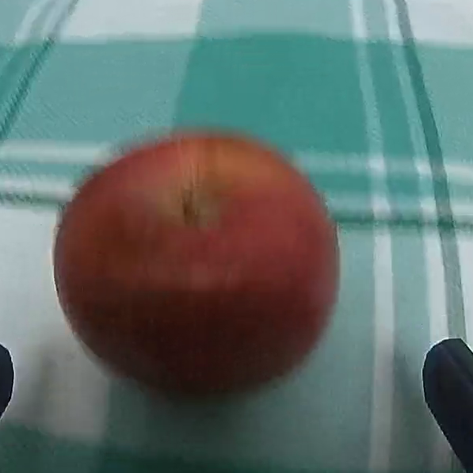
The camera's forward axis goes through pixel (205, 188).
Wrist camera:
Operator: What are the camera-frame x, y, z coordinates of the red apple, in centimeters? The axes are x right, y down, z forward.
Robot: -0.3, 1.1, 9.4
